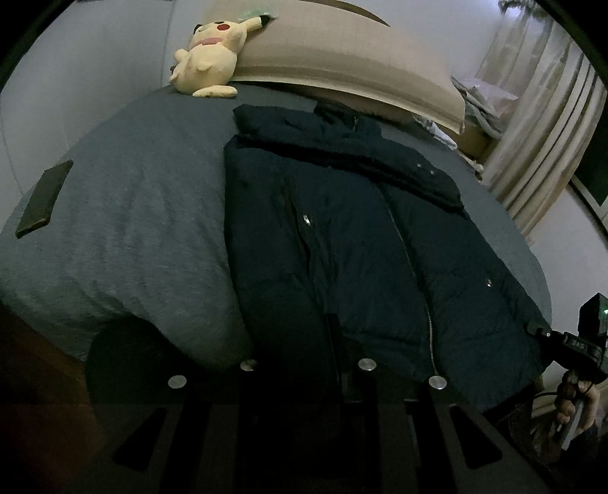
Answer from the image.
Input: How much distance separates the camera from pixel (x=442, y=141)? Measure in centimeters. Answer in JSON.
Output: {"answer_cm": 97.6}
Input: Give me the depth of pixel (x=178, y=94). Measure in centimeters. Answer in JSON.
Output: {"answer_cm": 46.4}
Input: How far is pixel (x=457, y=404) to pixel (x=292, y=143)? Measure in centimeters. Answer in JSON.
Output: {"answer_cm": 30.1}
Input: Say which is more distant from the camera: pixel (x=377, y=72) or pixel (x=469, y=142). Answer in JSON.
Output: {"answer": "pixel (x=469, y=142)"}
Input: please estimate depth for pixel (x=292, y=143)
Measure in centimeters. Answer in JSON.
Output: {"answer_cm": 27.2}
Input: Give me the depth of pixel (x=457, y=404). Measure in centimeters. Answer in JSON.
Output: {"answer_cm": 5.1}
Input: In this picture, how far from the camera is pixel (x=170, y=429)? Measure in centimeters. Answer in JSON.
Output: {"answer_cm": 4.3}
